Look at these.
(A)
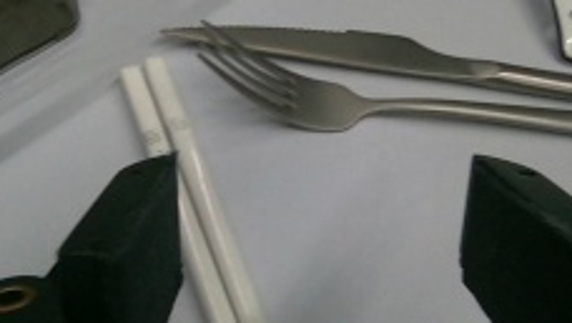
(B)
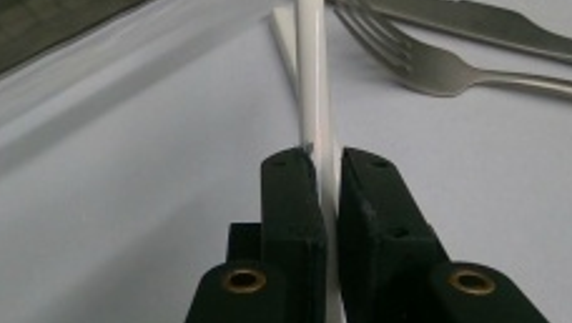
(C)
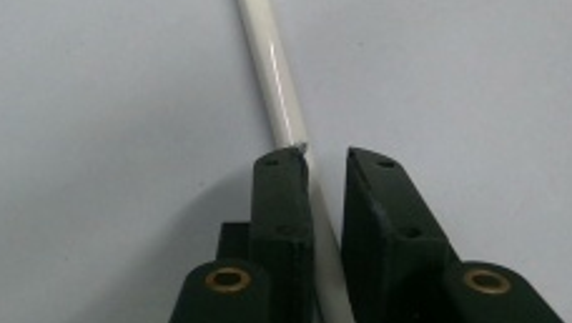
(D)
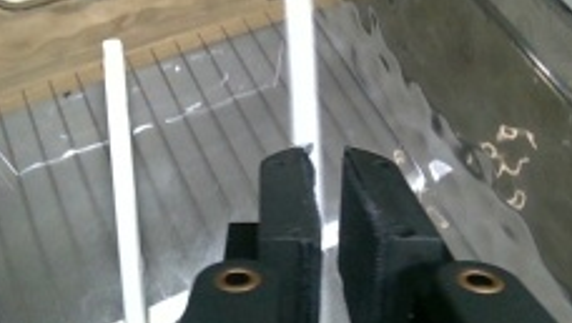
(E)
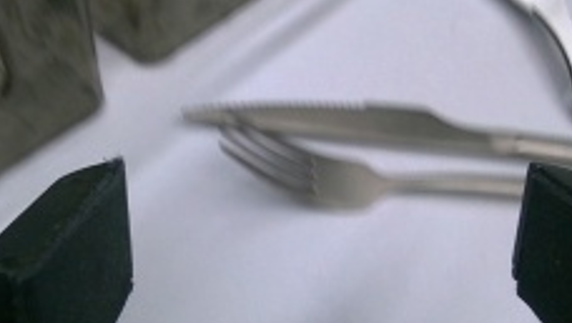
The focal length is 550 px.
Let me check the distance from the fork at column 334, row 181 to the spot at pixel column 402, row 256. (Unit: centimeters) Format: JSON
{"estimate_cm": 3.5}
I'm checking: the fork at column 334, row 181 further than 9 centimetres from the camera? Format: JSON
{"estimate": true}
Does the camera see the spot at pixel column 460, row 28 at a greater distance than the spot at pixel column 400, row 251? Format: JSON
{"estimate": true}
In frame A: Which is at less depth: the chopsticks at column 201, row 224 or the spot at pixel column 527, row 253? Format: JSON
{"estimate": "spot at pixel column 527, row 253"}
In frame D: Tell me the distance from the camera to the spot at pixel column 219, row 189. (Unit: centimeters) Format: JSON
{"estimate_cm": 19.2}
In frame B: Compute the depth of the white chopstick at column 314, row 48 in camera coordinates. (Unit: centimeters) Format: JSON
{"estimate_cm": 12.4}
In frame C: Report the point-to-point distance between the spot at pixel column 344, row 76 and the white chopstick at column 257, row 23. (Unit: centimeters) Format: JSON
{"estimate_cm": 2.5}
